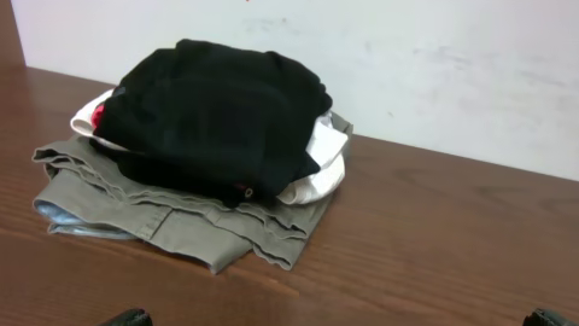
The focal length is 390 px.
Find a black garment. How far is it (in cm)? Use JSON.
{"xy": [215, 106], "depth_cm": 34.9}
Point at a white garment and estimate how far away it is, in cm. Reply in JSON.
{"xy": [311, 188], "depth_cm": 37.6}
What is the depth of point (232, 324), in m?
0.285
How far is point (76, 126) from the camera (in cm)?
35.0
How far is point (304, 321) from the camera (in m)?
0.298
